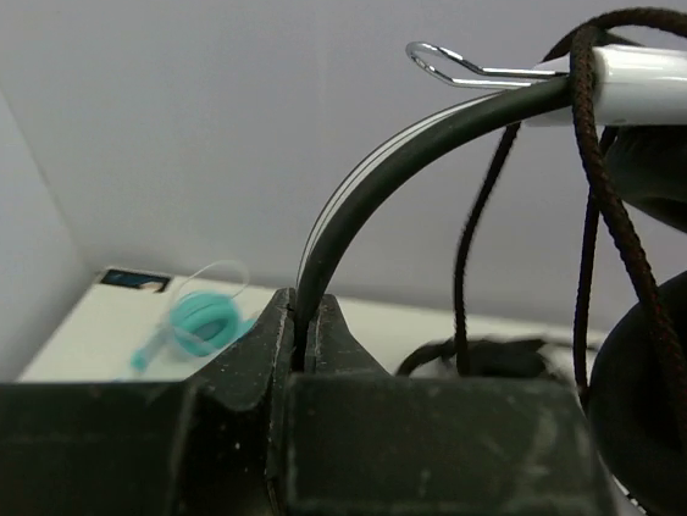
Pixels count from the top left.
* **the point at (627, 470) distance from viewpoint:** 16.0 centimeters
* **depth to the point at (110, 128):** 55.6 centimeters
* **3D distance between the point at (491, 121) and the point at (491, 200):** 44.3 centimeters
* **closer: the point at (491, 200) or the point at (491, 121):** the point at (491, 121)
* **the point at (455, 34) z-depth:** 42.5 centimeters
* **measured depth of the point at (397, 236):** 59.5 centimeters
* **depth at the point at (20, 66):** 51.7 centimeters
